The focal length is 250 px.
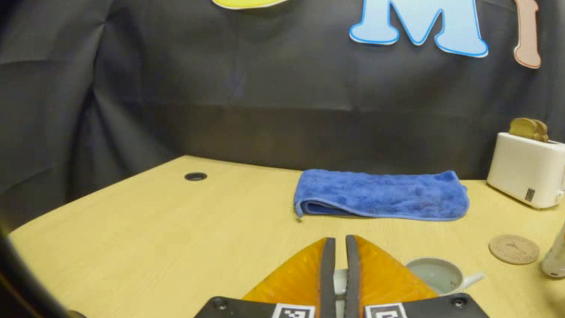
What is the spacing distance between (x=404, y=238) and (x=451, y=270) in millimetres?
184

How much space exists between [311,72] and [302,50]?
7.2cm

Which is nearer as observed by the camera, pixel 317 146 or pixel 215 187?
pixel 215 187

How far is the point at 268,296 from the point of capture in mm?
85

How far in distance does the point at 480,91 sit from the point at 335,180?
506mm

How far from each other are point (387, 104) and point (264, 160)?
0.39m

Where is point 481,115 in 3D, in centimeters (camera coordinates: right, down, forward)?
(55.9, -13.0, 51.3)

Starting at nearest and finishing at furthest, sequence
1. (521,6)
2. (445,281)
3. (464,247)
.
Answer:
(445,281)
(464,247)
(521,6)

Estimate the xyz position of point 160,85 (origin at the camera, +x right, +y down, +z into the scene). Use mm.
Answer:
(-404, -243, 673)

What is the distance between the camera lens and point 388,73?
54.7 centimetres

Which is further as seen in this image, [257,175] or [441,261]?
[257,175]

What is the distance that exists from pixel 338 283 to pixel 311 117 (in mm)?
572

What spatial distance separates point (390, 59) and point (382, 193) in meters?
0.39

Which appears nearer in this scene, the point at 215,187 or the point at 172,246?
the point at 172,246

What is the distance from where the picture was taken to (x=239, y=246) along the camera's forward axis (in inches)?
13.50

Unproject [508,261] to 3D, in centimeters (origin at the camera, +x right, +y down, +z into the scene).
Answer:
(30.9, 19.1, 20.7)

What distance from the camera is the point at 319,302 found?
7.8cm

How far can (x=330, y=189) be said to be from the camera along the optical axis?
1.615ft

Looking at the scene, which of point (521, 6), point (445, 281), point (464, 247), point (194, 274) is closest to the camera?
point (445, 281)

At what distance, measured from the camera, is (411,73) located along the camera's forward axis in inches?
20.87

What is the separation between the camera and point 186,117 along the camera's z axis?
71.4 cm

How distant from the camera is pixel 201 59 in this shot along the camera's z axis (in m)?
0.63

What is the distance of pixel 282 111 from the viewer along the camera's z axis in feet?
2.12
